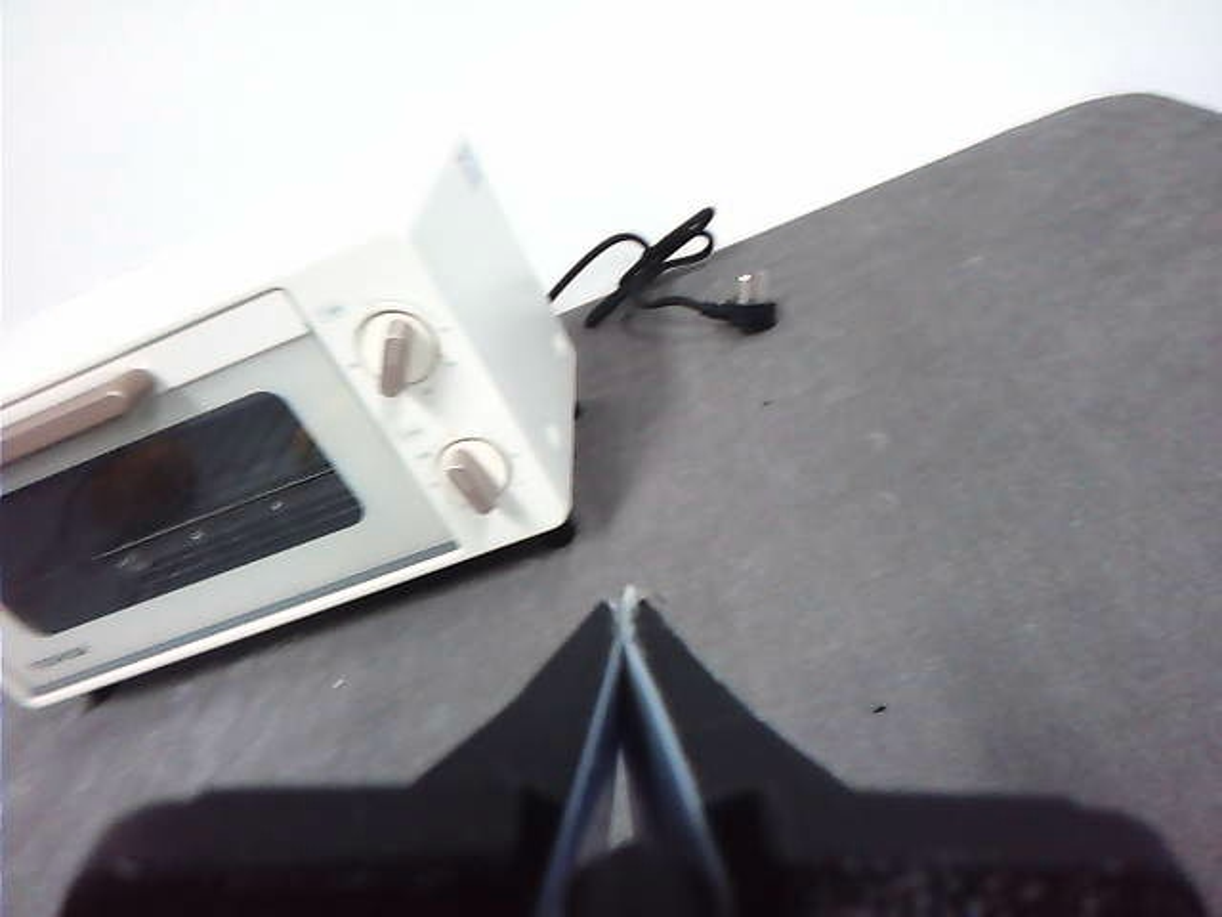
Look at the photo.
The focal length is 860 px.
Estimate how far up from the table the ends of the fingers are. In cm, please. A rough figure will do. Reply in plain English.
I'd estimate 19 centimeters.

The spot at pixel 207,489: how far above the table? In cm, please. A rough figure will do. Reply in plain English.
It's 12 centimeters up.

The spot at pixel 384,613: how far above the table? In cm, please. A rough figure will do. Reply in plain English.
It's 0 centimeters up.

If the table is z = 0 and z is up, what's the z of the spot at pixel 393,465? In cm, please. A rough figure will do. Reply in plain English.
It's 9 centimeters up.

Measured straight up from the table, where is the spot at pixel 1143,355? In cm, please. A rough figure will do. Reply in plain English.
Its height is 0 centimeters.

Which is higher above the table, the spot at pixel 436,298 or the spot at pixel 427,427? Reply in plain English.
The spot at pixel 436,298 is higher.

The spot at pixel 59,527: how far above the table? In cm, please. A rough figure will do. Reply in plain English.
Its height is 13 centimeters.

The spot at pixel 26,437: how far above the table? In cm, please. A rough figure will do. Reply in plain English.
It's 19 centimeters up.

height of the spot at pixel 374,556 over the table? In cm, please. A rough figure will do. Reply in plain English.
Its height is 5 centimeters.

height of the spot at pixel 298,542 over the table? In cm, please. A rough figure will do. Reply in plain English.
Its height is 7 centimeters.

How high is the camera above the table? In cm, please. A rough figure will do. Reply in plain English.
The camera is at 28 centimeters.

